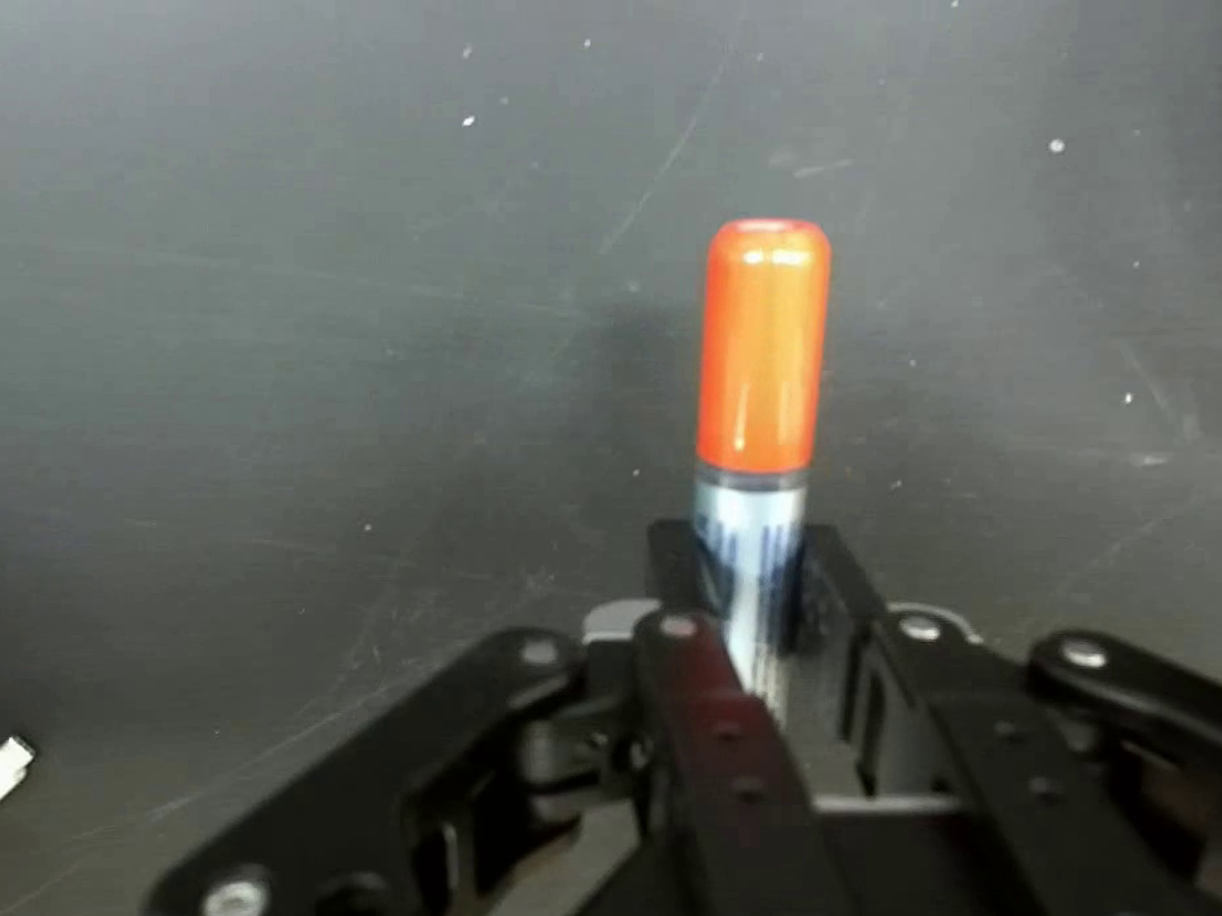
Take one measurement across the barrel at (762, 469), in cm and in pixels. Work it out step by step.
Physical span: about 1.8 cm
Edge pixels: (697, 464), (808, 473)
Span in pixels = sqrt((808 - 697)^2 + (473 - 464)^2) = 111 px
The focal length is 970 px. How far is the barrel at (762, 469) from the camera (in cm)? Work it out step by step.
Depth = focal length * physical span / span in pixels = 970 * 1.8 / 111 = 15.7 cm
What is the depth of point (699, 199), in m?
0.205
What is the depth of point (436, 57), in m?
0.195
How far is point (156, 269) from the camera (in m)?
0.211
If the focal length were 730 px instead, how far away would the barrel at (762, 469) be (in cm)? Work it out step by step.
Depth = focal length * physical span / span in pixels = 730 * 1.8 / 111 = 11.8 cm
